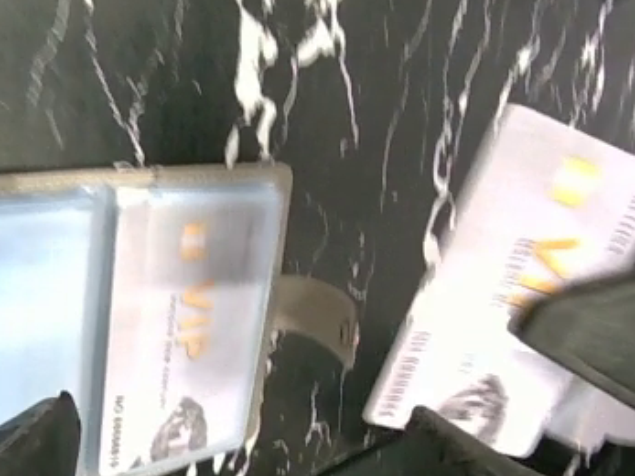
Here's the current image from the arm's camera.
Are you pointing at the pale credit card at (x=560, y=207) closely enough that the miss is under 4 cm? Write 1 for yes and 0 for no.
0
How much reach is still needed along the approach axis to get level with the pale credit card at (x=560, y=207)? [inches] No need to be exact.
It's 2 in.
